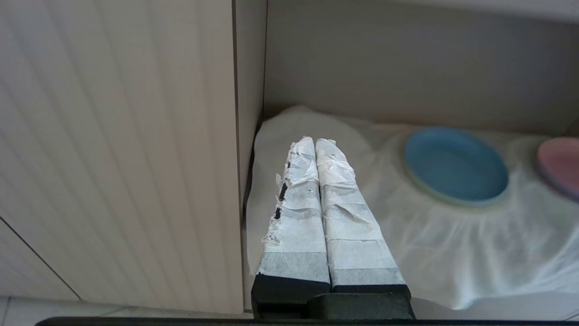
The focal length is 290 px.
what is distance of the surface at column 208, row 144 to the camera 0.365 metres, roughly.
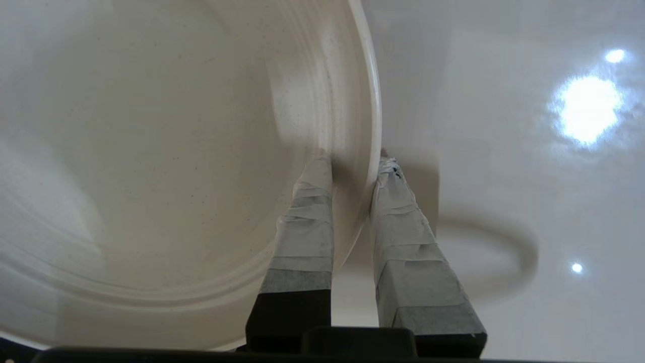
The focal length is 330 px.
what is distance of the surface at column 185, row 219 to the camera 0.169 metres, roughly.
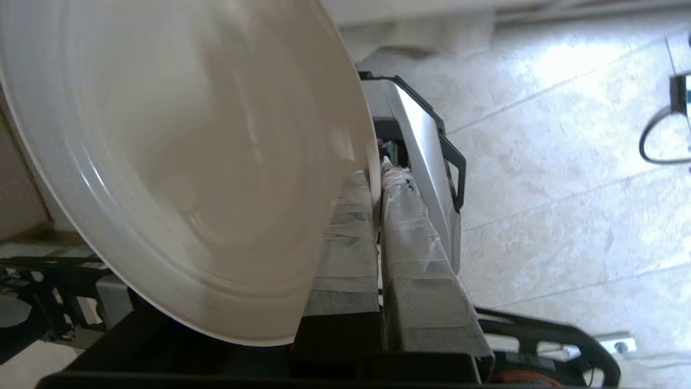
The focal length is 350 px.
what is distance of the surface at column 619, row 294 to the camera 1.205 metres, roughly.
